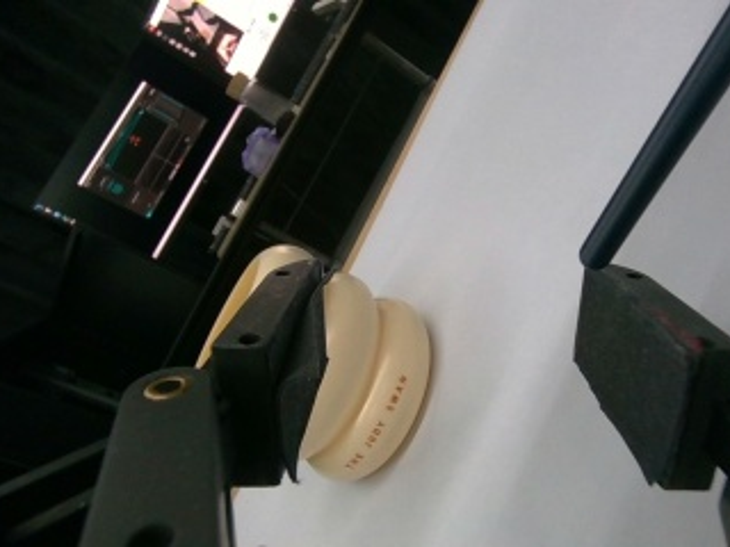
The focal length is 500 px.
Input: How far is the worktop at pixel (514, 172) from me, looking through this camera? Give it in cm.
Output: approximately 27.3 cm
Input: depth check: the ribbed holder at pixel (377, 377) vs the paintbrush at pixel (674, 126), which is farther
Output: the ribbed holder
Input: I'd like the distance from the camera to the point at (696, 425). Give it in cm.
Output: approximately 6.5 cm
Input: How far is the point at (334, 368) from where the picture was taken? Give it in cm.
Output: approximately 22.2 cm
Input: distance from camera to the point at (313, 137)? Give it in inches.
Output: approximately 69.0 in
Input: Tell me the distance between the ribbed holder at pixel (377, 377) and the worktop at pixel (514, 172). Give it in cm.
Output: approximately 13.8 cm
